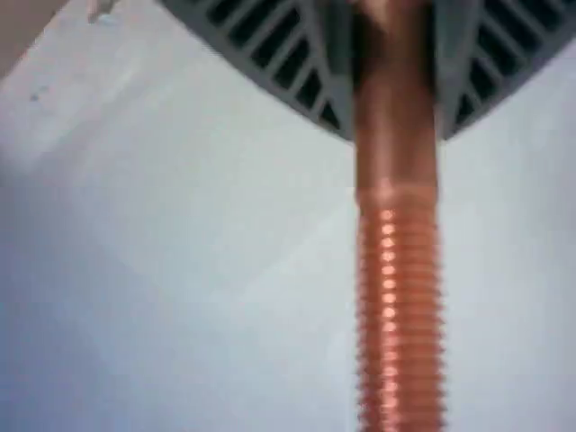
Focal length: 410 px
The depth of the spot at [130, 189] is 0.190 meters.
In camera coordinates, the spot at [207, 108] has a depth of 0.176 meters.
Going straight from the spot at [103, 112] to the spot at [207, 108] covers 0.044 meters.
From where the picture was taken, the spot at [174, 318] is about 0.224 meters away.
Of the spot at [567, 255] and the spot at [103, 112], the one with the larger depth is the spot at [567, 255].
The spot at [93, 241] is at a depth of 0.201 meters.
Seen from the camera, the spot at [552, 189] lies at a depth of 0.201 meters.
